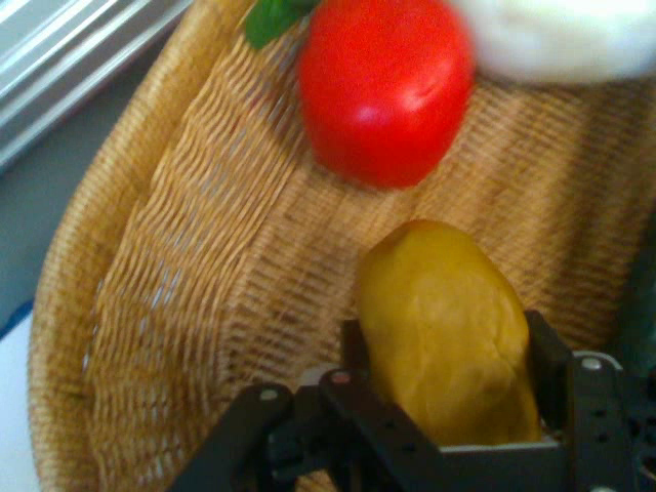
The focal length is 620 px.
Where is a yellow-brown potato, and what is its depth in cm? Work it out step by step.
Position in the image: (446, 327)
Edge pixels: (366, 345), (528, 324)
Span in the image = √((528 - 366)² + (345 - 324)²) = 163 px
Physical span ≈ 4.2 cm
Distance from the camera = focal length × physical span / span in the image = 620 × 4.2 / 163 = 16.0 cm
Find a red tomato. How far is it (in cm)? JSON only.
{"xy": [383, 87], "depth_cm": 22.3}
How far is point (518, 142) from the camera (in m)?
0.276
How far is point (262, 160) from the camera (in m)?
0.276
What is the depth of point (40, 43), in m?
0.399
